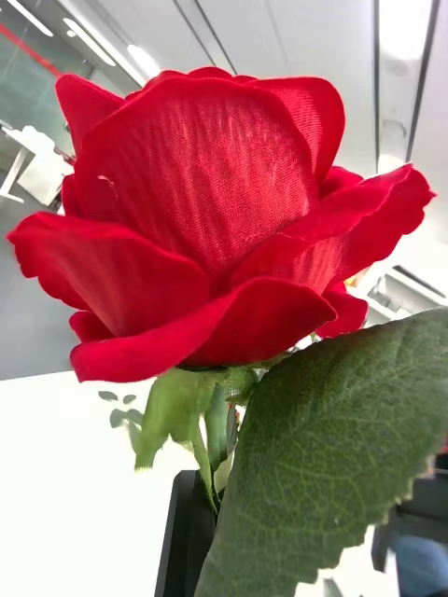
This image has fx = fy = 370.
Q1. The surface at (43, 334) is how far from the surface at (156, 15)?
[A] 3.6 m
[B] 6.6 m
A1. [A] 3.6 m

Q2. Distance of the surface at (413, 268) from camera < 8 m?
[A] Yes
[B] No
A2. [A] Yes

Q3. i need the depth for the surface at (156, 15)
[A] 0.5 m
[B] 1.9 m
[C] 1.0 m
[D] 3.8 m
A3. [D] 3.8 m

Q4. Depth-wise, which is further back, the surface at (43, 334) or the surface at (109, 31)?
[A] the surface at (109, 31)
[B] the surface at (43, 334)
A4. [A] the surface at (109, 31)

Q5. Distance, the surface at (299, 4) to the surface at (109, 31)?
[A] 3.3 m
[B] 2.3 m
A5. [A] 3.3 m

